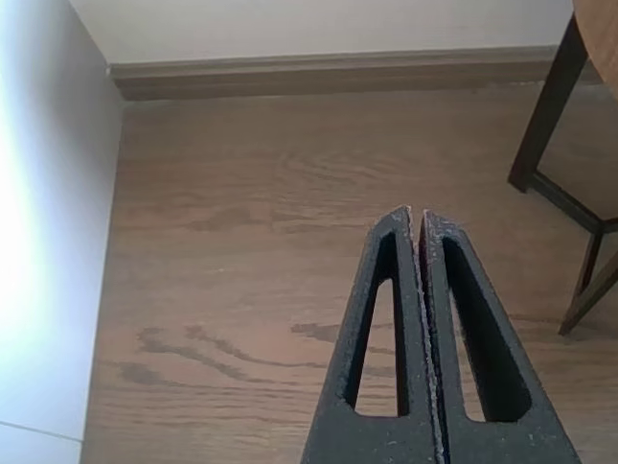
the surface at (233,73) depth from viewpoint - 1.012 m
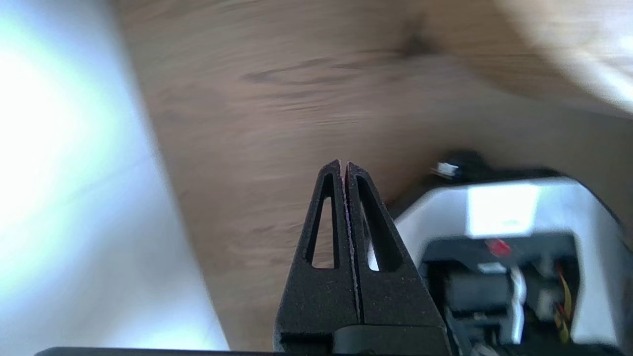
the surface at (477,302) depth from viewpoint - 0.682 m
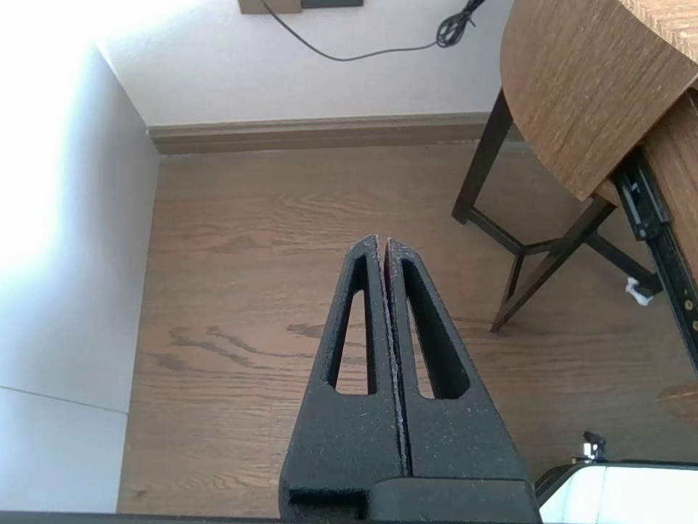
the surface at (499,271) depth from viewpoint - 0.931 m
